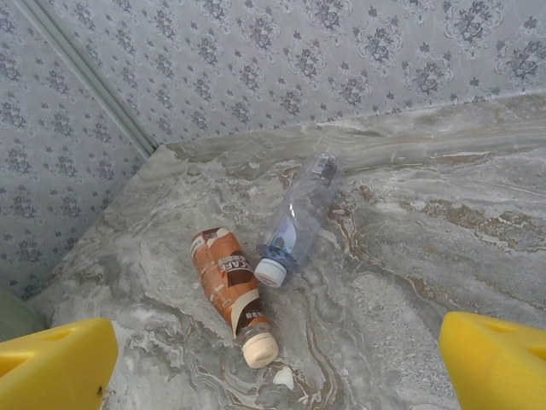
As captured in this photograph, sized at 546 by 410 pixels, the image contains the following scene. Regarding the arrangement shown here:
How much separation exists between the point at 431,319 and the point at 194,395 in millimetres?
238

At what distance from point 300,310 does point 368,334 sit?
7.5 cm

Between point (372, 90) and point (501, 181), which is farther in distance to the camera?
point (372, 90)

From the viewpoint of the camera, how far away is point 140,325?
0.428m

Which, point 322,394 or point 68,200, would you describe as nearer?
point 322,394

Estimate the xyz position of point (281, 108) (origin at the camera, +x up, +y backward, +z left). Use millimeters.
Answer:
(181, -625, -15)

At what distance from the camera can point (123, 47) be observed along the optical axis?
65.5 centimetres

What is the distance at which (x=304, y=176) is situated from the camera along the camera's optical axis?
1.350ft

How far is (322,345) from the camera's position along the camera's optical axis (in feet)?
1.026

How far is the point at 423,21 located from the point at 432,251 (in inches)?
12.04

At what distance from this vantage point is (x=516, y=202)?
0.330 meters

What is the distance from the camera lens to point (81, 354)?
79 millimetres

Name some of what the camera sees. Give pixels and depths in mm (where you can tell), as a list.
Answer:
- brown-labelled bottle (225, 278): 349 mm
- clear bottle (298, 218)
- small white scrap (282, 377): 307 mm

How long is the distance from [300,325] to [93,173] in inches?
24.80

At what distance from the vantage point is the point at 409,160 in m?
0.433

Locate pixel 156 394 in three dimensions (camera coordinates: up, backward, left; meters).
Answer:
(-0.199, -0.349, 0.124)

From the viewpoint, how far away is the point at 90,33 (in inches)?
25.97

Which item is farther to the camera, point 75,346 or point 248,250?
point 248,250
